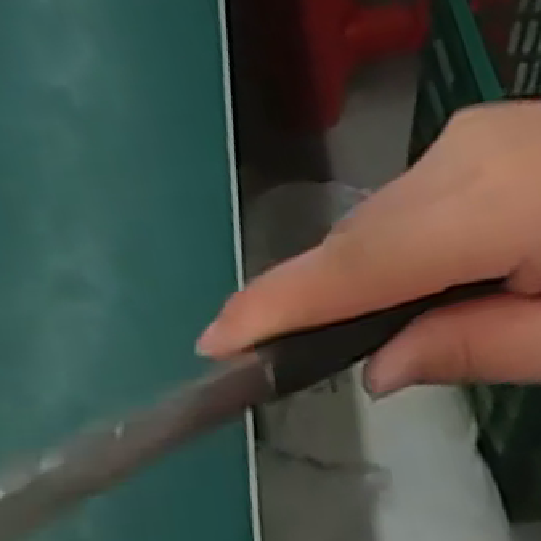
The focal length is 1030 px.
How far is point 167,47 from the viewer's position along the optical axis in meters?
0.444

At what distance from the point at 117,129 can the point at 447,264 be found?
18.5cm

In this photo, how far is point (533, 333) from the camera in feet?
0.889

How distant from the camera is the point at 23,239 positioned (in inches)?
14.39

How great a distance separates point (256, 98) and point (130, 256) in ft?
3.338

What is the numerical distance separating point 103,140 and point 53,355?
97 mm

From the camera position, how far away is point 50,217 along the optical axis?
37.1cm

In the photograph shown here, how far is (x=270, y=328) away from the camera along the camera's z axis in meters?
0.257

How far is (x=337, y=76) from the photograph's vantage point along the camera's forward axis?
1368mm

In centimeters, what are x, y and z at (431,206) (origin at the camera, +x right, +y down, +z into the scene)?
(4.0, -1.6, 25.6)

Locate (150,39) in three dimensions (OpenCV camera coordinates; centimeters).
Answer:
(-5.2, -10.1, 44.5)

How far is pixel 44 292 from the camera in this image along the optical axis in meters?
0.350

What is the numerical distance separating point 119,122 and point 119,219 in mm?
49

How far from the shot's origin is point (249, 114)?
4.491 feet

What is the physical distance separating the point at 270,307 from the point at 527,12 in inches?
36.63

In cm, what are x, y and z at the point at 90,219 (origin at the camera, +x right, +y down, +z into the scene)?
(-6.4, -1.9, 37.0)

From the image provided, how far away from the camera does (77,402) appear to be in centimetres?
33.0
